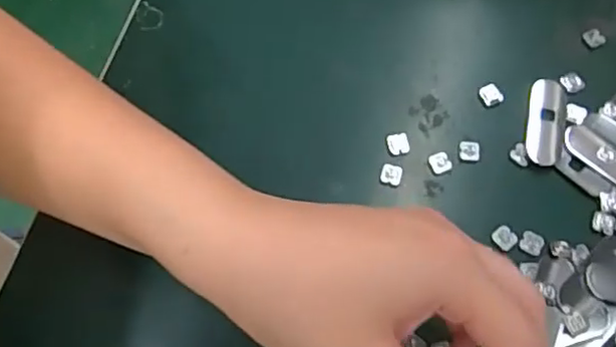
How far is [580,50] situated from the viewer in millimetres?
347

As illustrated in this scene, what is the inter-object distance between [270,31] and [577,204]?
19.0 cm

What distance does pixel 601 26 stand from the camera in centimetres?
35.0

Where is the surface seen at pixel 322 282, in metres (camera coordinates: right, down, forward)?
(0.005, 0.034, 0.195)

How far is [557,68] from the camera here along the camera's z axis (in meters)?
0.34

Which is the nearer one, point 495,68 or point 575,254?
point 575,254

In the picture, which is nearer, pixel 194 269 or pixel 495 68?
pixel 194 269

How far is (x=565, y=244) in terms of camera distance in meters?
0.30

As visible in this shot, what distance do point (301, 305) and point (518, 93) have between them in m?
0.20

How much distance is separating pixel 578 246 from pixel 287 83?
6.73 inches

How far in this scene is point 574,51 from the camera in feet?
1.14

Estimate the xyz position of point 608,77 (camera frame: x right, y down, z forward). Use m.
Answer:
(0.163, -0.052, 0.338)

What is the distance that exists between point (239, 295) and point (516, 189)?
6.78 inches

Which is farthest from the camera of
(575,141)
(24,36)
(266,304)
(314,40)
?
(314,40)

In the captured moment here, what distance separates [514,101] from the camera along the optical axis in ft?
1.10

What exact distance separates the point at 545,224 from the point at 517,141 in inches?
1.80

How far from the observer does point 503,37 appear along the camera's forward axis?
1.151 ft

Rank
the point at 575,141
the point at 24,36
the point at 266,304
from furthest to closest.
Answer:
1. the point at 575,141
2. the point at 24,36
3. the point at 266,304

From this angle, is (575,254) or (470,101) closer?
(575,254)

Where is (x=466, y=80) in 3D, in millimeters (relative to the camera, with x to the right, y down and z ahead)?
(87, -51, 342)

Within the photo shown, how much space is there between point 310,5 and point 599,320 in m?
0.23

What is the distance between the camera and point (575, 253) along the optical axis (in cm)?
30.1

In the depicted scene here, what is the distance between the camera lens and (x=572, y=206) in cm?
31.1
